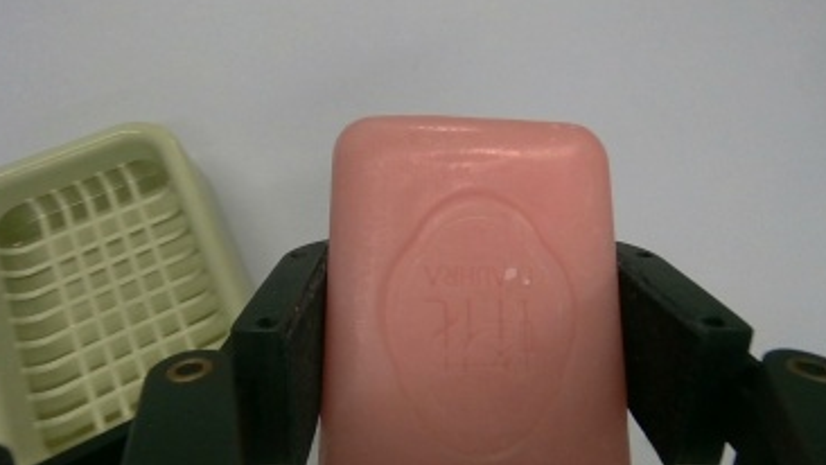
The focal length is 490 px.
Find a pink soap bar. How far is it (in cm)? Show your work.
Pixel: (475, 416)
Edge pixels: (328, 318), (617, 318)
Apparent size = 617 - 328 = 289 px
Physical size ≈ 4.8 cm
Distance = focal length × physical size / apparent size = 490 × 4.8 / 289 = 8.1 cm
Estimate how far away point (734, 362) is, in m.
0.068
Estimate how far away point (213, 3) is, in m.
0.258
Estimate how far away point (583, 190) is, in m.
0.084
